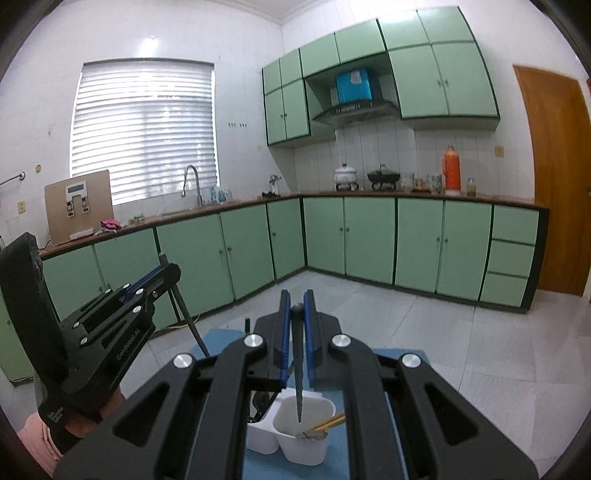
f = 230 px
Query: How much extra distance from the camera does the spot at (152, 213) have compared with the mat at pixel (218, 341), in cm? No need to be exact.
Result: around 106 centimetres
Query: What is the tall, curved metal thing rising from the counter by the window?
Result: A kitchen faucet
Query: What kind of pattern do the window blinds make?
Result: They make a pattern of horizontal white slats.
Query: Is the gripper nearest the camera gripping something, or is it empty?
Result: Gripping a dark, pointed tool
